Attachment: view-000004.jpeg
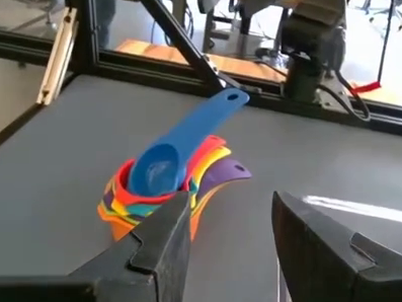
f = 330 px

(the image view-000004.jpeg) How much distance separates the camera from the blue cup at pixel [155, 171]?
approx. 27.0 cm
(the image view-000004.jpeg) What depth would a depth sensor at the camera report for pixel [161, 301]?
approx. 6.5 cm
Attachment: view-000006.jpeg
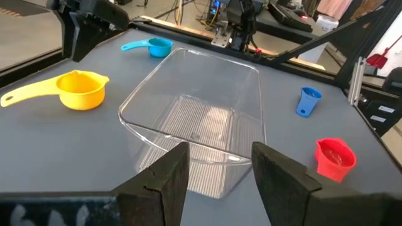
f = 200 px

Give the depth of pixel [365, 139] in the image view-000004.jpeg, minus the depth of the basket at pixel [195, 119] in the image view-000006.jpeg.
12.4 cm
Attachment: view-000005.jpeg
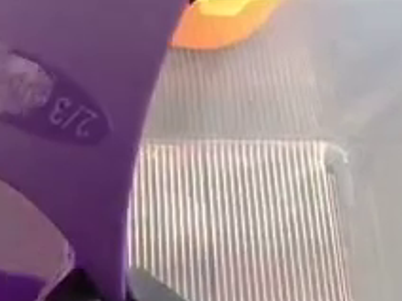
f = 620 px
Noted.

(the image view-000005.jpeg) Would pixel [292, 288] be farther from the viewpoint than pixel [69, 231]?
yep
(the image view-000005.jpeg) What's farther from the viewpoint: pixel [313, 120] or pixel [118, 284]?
pixel [313, 120]
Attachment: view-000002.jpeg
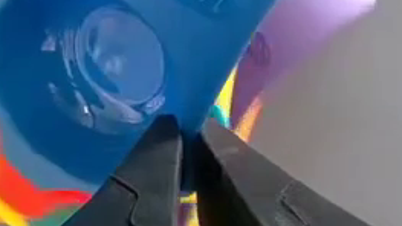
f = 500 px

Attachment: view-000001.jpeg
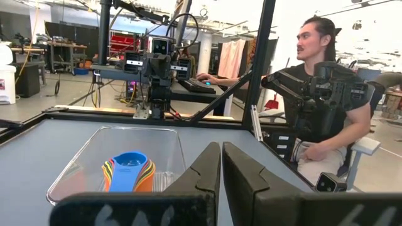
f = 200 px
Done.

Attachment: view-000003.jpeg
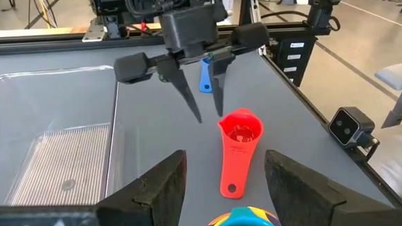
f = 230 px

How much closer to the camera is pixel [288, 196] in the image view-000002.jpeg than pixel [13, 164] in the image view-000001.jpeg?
33.8 cm
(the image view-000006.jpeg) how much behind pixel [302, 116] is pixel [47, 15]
approx. 230.2 cm
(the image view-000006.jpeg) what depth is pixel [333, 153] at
approx. 35.5 cm
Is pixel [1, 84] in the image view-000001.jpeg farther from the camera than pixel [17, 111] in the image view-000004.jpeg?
yep
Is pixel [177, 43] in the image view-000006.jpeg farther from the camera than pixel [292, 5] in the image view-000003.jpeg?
nope
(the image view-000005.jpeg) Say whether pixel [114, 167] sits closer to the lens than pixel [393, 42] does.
yep
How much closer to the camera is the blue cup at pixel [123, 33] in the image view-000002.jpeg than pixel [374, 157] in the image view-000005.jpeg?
18.9 cm
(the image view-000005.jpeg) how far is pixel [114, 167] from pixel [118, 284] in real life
approx. 1.8 cm
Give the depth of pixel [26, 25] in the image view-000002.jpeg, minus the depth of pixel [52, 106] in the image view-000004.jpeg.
-37.1 cm
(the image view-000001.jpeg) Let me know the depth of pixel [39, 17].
approx. 417.9 cm
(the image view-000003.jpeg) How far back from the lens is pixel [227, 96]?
approx. 43.7 cm
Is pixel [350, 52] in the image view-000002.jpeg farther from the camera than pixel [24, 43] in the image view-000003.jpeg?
nope
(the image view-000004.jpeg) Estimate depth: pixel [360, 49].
approx. 318.6 cm
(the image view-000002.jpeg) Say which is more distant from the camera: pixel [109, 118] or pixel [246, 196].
pixel [109, 118]
